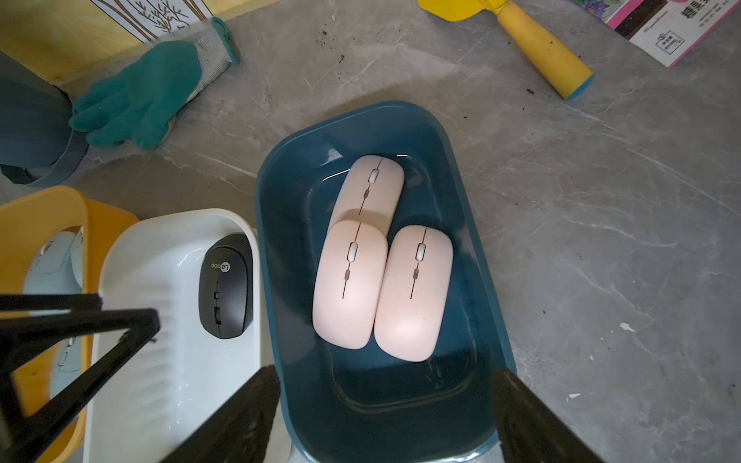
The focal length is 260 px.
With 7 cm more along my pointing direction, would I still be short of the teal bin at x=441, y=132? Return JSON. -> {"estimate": true}
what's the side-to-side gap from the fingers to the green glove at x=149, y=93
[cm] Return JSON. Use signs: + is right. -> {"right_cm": -28.2}
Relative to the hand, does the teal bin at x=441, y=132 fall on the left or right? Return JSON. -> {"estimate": "right"}
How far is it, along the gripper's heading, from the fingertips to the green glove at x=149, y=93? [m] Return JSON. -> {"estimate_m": 0.291}
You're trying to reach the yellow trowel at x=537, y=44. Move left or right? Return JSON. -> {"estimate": "right"}
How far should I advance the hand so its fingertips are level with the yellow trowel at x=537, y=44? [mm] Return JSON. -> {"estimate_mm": 222}
